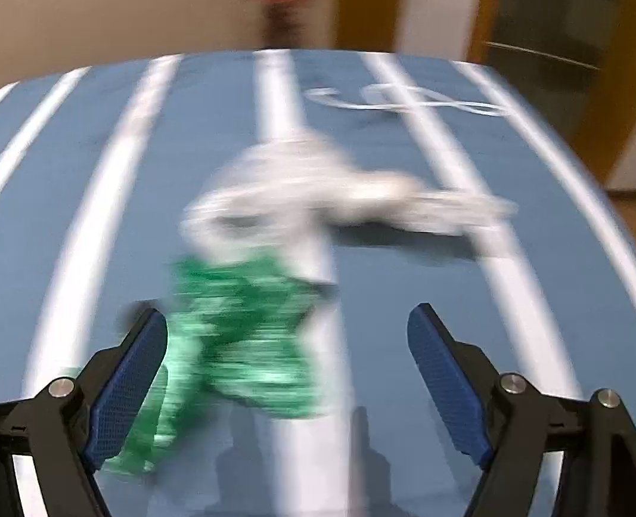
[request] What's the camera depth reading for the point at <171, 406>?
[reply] ~12.3cm
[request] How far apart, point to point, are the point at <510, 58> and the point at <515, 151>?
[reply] ~119.2cm
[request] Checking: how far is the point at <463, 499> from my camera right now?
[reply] ~13.1cm
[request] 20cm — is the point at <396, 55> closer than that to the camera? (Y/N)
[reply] N
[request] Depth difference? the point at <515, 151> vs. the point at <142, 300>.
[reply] ~11.7cm
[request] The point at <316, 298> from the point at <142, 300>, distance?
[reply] ~9.2cm
